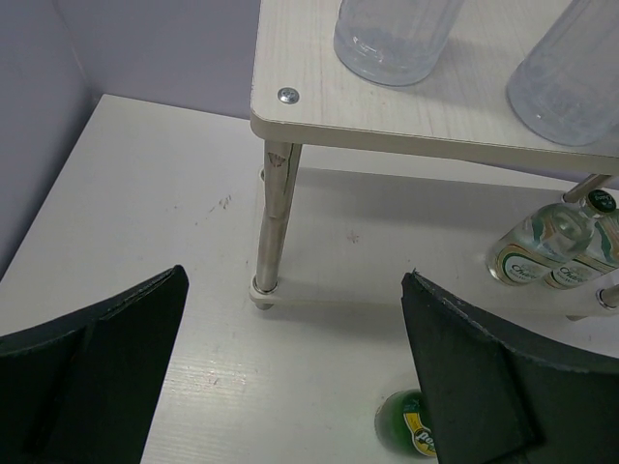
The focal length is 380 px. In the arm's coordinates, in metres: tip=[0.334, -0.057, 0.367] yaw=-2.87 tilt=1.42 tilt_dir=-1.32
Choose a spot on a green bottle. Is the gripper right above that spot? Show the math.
Green bottle: pixel (402, 424)
Spot straight below the gripper: (255, 398)
Offset right in the picture ~ 0.143 m
Offset up in the picture ~ -0.031 m
Picture right, in the arm's axes = (cos(yaw), sin(yaw)) = (cos(-2.87), sin(-2.87)) = (-0.963, -0.268)
Picture up, in the arm's axes = (-sin(yaw), cos(yaw)) = (0.268, -0.963)
Move = offset right * picture right + offset up * picture up = 0.143 * (-0.963, -0.268) + (-0.031) * (0.268, -0.963) = (-0.146, -0.008) m
Goal = tip + move = (0.334, -0.057) + (-0.146, -0.008) = (0.188, -0.065) m
Length of the move = sqrt((-0.146)**2 + (-0.008)**2) = 0.146 m
Lined up (within 0.02 m)? 0.146 >= 0.02, so no
